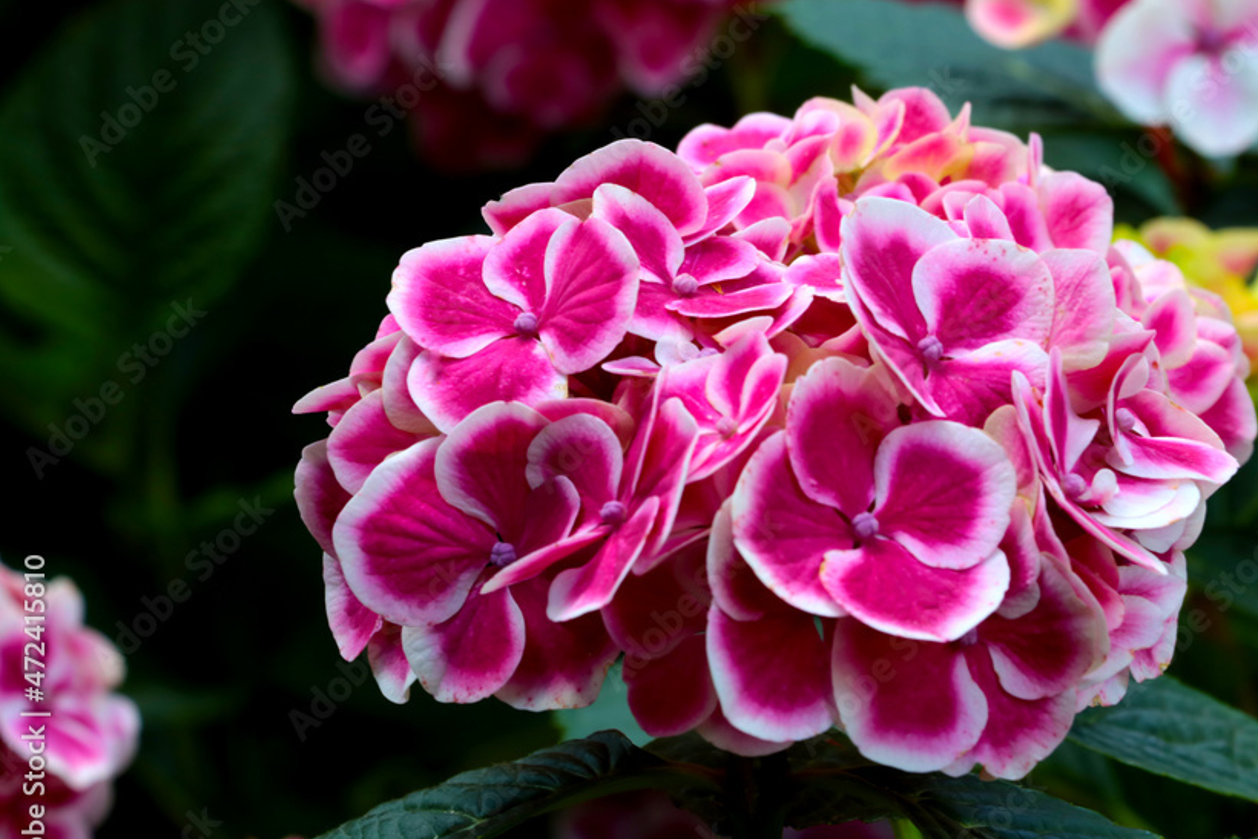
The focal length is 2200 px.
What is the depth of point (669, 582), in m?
0.345
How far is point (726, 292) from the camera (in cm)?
36.0
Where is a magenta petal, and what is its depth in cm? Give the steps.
Pixel: (786, 531)
Edges: (755, 453), (820, 615)
Apparent size = sqrt((820 - 755)**2 + (615 - 453)**2) = 175 px
Physical size ~ 2.6 cm
Depth = focal length * physical size / apparent size = 2200 * 2.6 / 175 = 32.7 cm
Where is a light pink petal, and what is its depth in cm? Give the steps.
Pixel: (410, 542)
Edges: (393, 457), (427, 623)
Apparent size = sqrt((427 - 393)**2 + (623 - 457)**2) = 169 px
Physical size ~ 2.7 cm
Depth = focal length * physical size / apparent size = 2200 * 2.7 / 169 = 35.1 cm
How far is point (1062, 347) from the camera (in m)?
0.358
